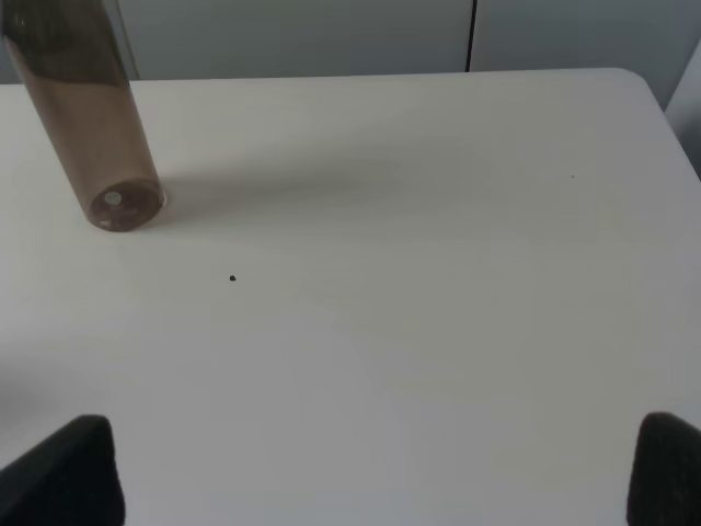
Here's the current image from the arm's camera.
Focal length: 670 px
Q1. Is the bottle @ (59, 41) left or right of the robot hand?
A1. Left

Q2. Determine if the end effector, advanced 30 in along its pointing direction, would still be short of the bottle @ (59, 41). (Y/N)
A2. N

